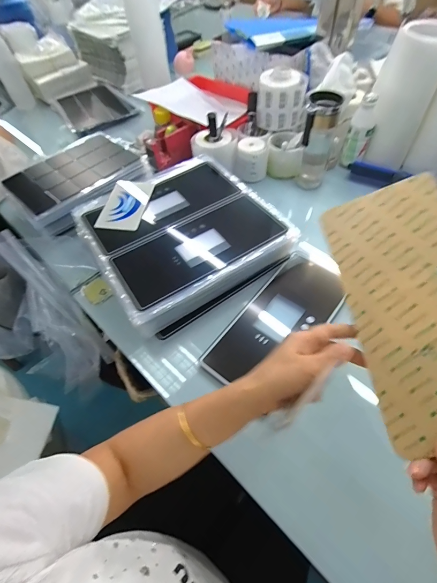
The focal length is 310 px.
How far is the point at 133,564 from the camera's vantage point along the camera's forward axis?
0.24m

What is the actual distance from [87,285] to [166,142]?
400 millimetres

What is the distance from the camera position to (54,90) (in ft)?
3.36

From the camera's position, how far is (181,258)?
1.679ft

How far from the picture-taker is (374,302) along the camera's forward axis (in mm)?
344

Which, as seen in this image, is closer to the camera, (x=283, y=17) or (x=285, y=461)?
(x=285, y=461)

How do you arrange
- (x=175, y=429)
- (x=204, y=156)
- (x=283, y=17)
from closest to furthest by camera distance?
(x=175, y=429) < (x=204, y=156) < (x=283, y=17)

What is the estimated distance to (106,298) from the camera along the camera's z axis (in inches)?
22.27

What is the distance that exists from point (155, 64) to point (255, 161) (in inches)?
23.31

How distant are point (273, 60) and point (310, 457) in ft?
2.84

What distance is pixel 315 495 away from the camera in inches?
19.00

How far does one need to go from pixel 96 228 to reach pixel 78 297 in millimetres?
132

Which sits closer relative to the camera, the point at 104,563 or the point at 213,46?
the point at 104,563

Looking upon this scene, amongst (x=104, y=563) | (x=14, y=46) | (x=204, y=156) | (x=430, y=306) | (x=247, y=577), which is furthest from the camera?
(x=14, y=46)

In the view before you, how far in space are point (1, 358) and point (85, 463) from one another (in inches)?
45.85

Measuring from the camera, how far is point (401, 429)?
30.6cm

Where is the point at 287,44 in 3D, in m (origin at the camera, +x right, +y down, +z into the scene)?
(0.165, -0.592, 0.739)

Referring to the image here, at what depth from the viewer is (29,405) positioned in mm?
653

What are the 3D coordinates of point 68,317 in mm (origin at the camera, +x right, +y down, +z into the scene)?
(-303, 53, 625)

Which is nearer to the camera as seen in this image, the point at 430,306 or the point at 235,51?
the point at 430,306

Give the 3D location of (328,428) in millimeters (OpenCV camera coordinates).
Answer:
(181, 227, 511)

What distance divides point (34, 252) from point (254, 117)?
0.58m

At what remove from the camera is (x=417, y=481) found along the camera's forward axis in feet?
0.95
